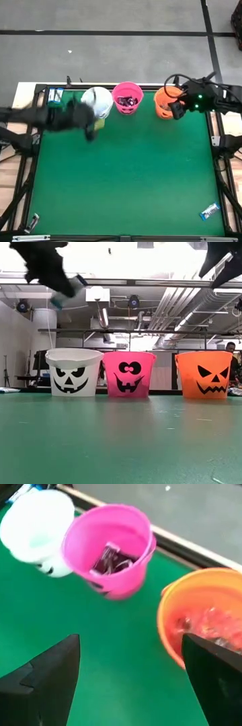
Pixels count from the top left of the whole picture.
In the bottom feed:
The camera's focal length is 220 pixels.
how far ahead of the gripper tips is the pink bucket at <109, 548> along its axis Approx. 36 centimetres.
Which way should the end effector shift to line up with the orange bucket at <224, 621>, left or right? Right.
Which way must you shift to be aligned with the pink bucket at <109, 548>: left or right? Left.
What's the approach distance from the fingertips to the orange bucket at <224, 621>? Approx. 20 centimetres.
